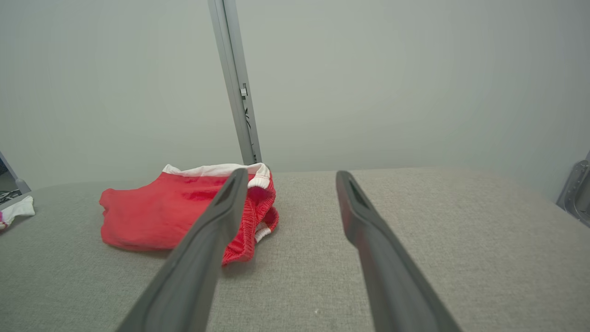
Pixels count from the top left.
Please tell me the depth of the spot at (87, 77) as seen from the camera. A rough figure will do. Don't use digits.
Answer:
Six hundred forty-four millimetres
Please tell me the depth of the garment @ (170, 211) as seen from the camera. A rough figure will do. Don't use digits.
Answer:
Two hundred fifty-eight millimetres
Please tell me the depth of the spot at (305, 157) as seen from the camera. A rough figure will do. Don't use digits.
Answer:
Seven hundred five millimetres
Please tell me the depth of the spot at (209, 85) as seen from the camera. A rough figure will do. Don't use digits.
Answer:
Six hundred twenty-eight millimetres
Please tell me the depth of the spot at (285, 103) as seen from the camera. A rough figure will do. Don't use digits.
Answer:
Six hundred thirty-three millimetres
